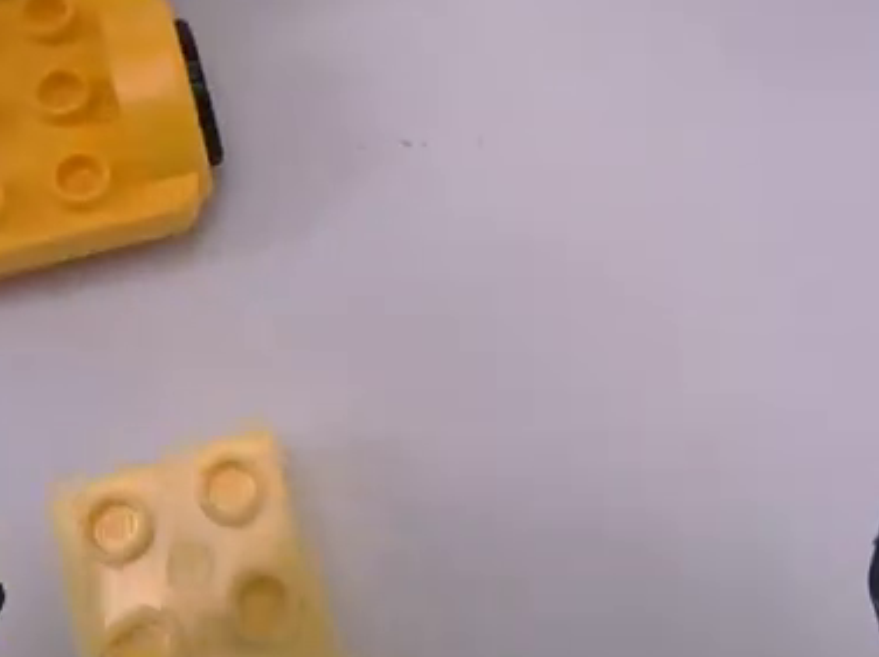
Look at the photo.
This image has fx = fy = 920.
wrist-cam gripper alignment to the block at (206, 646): 1.2 inches left, 1.2 inches down
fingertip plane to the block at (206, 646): 0.5 inches
